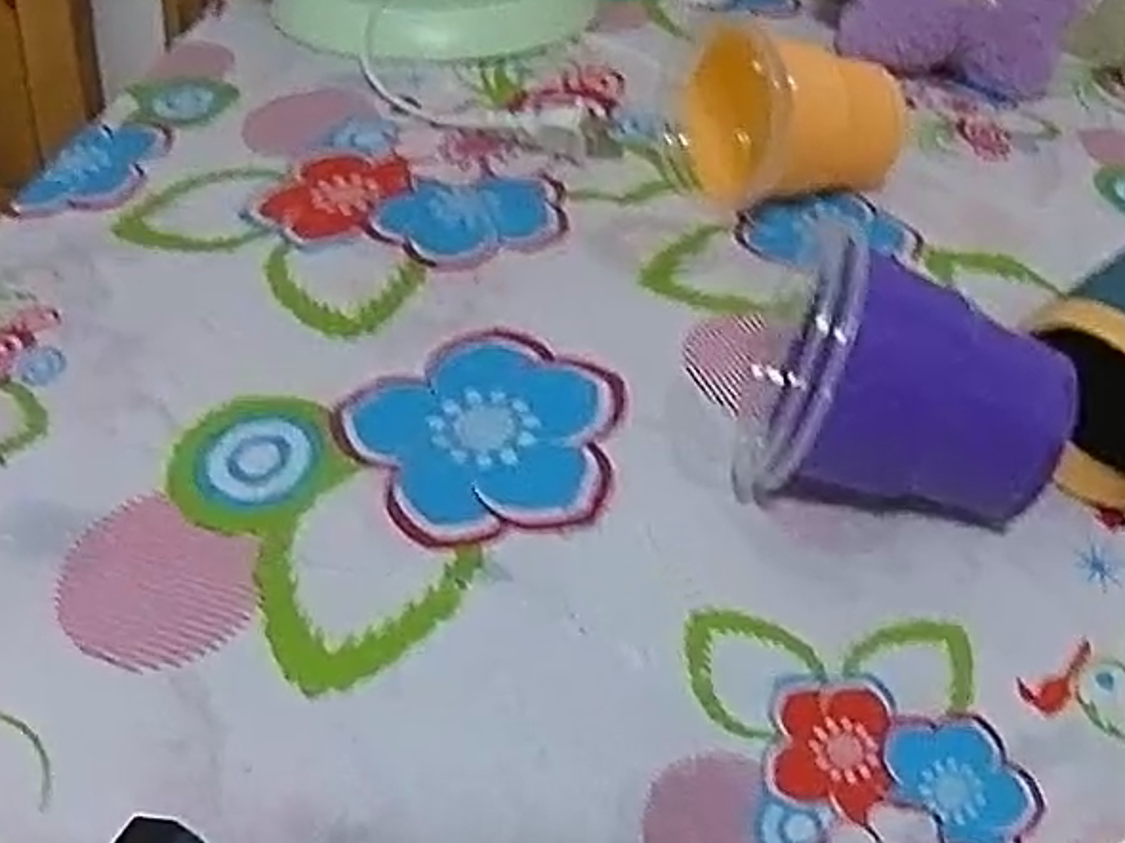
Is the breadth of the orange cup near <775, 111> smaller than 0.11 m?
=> Yes.
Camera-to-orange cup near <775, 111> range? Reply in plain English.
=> The orange cup near <775, 111> is at a depth of 0.407 m.
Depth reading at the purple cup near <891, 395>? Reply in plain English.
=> The purple cup near <891, 395> appears at a camera distance of 0.294 m.
